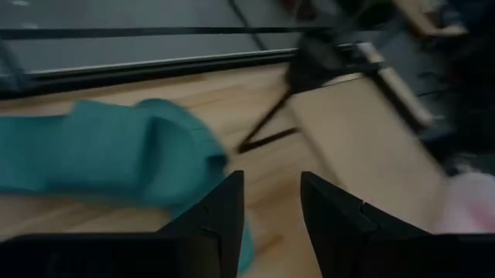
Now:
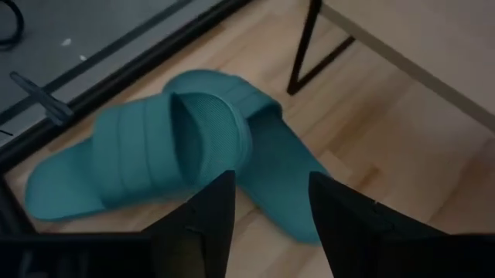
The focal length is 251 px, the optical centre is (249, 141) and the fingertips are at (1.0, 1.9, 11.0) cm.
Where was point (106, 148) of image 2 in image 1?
[77, 135]
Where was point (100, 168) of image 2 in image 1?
[64, 152]
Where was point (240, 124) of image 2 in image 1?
[200, 161]
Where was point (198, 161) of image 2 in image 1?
[153, 177]
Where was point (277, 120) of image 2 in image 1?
[220, 169]
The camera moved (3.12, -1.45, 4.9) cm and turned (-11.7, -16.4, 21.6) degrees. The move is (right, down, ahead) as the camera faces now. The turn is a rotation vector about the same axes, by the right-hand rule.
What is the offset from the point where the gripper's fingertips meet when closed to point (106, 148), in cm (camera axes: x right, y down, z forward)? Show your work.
Same point in image 1: (77, 135)
Lens distortion: small
Without the rotation = (77, 135) rotated by (11.7, 16.4, -21.6) degrees = (165, 132)
Disparity in x = 165 − 106 = 59 px
Pixels from centre = 165 − 249 = -84 px
Depth = (focal length × move right − pixels from centre × move ahead) ÷ disparity = (251 × 3.12 − (-84) × 4.9) ÷ 59 = (783.12 − (-411.6)) ÷ 59 = 1194.72 ÷ 59 = 20.2 cm
Right of the camera = (x − centre x) × depth ÷ focal length = (106 − 249) × 20.2 ÷ 251 = -11.5 cm
Down from the camera = (y − centre y) × depth ÷ focal length = (148 − 141) × 20.2 ÷ 251 = 0.6 cm
Offset = (right, down, depth) − fingertips = (-11.5, 0.6, 20.2) − (1.0, 1.9, 11.0) = (-12.5, -1.3, 9.2) cm
If I closed now, would that point be between the fingertips? no
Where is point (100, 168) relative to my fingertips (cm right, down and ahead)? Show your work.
Same point in image 1: (64, 152)
Lens distortion: small
Without the rotation = (64, 152) rotated by (11.7, 16.4, -21.6) degrees = (163, 149)
Disparity in x = 163 − 100 = 63 px
Pixels from centre = 163 − 249 = -86 px
Depth = (focal length × move right − pixels from centre × move ahead) ÷ disparity = (251 × 3.12 − (-86) × 4.9) ÷ 63 = (783.12 − (-421.4)) ÷ 63 = 1204.52 ÷ 63 = 19.1 cm
Right of the camera = (x − centre x) × depth ÷ focal length = (100 − 249) × 19.1 ÷ 251 = -11.3 cm
Down from the camera = (y − centre y) × depth ÷ focal length = (168 − 141) × 19.1 ÷ 251 = 2.1 cm
Offset = (right, down, depth) − fingertips = (-11.3, 2.1, 19.1) − (1.0, 1.9, 11.0) = (-12.3, 0.2, 8.1) cm
If I closed now, would that point be between the fingertips? no
